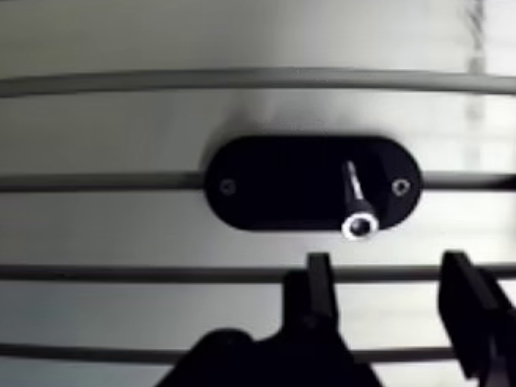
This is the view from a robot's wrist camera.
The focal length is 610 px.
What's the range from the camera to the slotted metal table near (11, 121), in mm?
The slotted metal table near (11, 121) sits about 282 mm away.
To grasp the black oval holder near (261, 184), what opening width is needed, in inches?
Approximately 2 in.
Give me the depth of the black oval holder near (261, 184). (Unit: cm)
Its depth is about 28 cm.
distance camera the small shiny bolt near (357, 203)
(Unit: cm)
The depth is 25 cm.
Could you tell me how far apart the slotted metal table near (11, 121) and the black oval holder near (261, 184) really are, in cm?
I'd say 13 cm.
